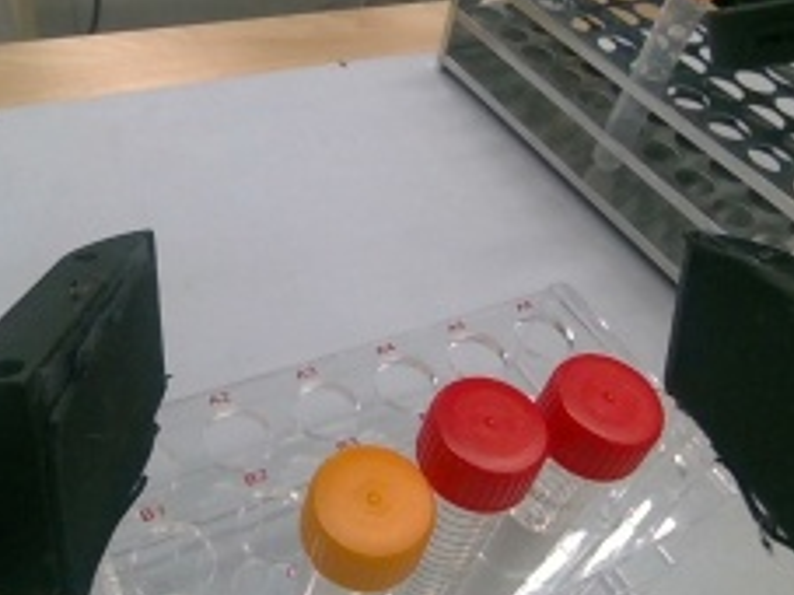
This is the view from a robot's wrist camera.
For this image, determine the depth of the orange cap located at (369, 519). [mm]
roughly 117 mm

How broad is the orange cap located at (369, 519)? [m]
roughly 0.020 m

